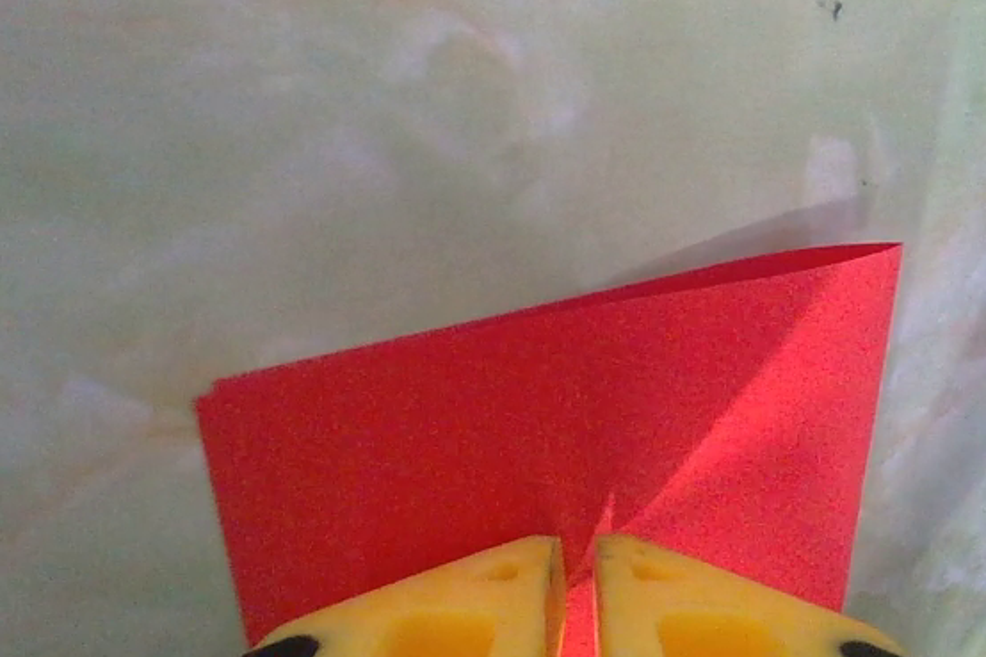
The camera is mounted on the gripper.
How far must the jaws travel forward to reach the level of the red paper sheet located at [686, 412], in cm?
1.0
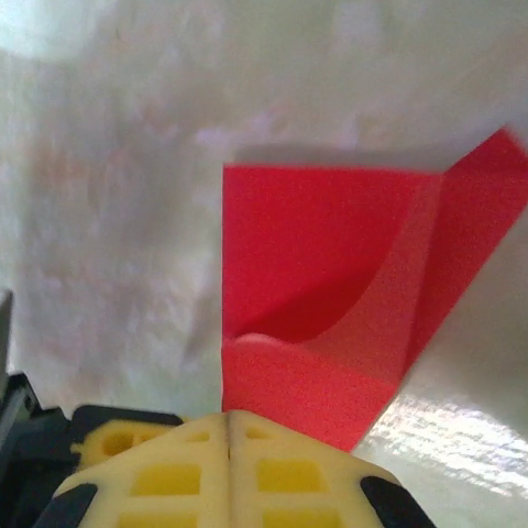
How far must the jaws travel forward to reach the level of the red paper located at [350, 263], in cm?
3.8
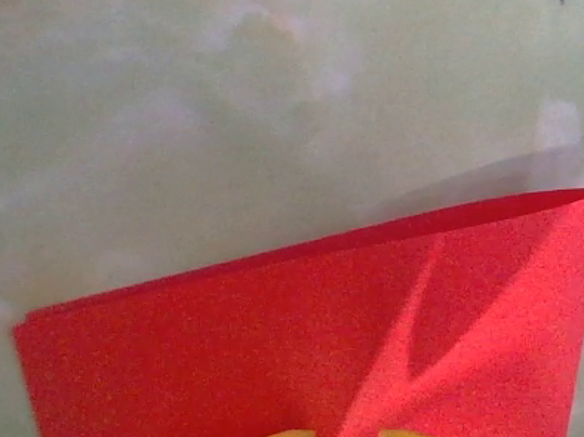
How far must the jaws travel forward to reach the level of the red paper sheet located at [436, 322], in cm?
1.0
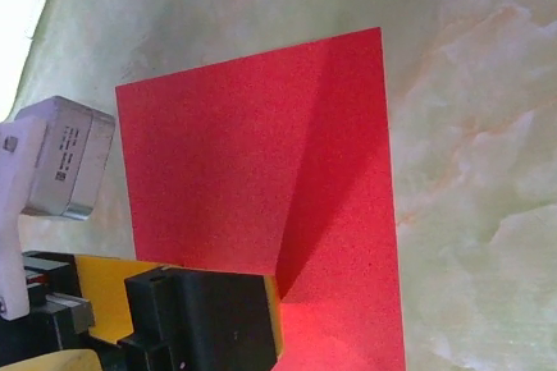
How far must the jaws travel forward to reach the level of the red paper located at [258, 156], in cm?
14.6
